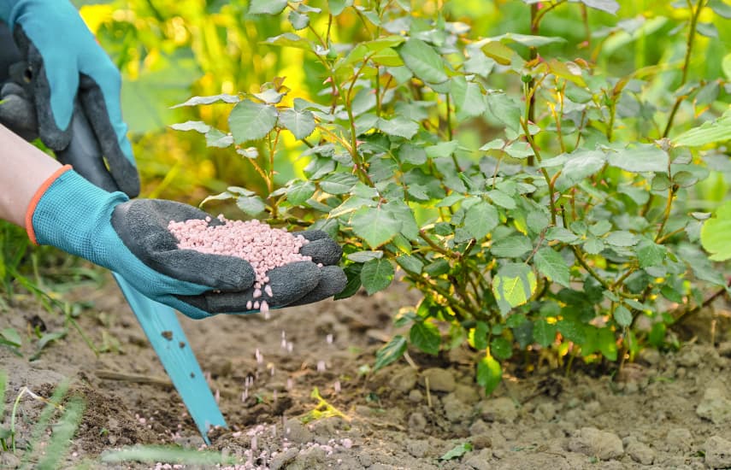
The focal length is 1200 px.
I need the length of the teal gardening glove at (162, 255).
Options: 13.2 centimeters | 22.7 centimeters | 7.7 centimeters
22.7 centimeters
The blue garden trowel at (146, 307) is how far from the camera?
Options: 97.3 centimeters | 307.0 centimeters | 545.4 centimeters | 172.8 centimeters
97.3 centimeters
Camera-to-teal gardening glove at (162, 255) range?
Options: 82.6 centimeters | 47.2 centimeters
82.6 centimeters
